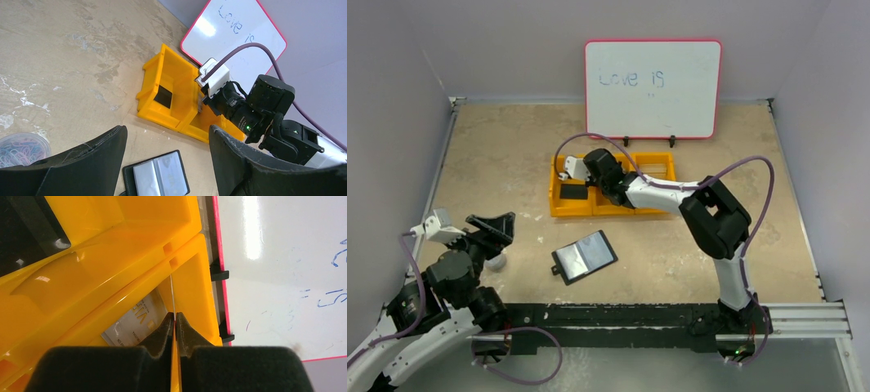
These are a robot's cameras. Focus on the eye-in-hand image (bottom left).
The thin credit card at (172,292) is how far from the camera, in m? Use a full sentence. The z-distance from the camera to the thin credit card at (172,292) is 0.181 m.
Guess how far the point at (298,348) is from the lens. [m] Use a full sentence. The range from the camera to the point at (298,348) is 0.383 m.
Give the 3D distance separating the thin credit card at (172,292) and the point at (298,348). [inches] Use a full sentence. The estimated distance from the point at (298,348) to the thin credit card at (172,292) is 14.1 in.
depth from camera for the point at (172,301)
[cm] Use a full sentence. Looking through the camera, the point at (172,301) is about 19.6 cm away.
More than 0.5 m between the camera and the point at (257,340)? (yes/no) no
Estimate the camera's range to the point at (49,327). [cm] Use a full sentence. From the lens, the point at (49,327) is about 6.7 cm away.
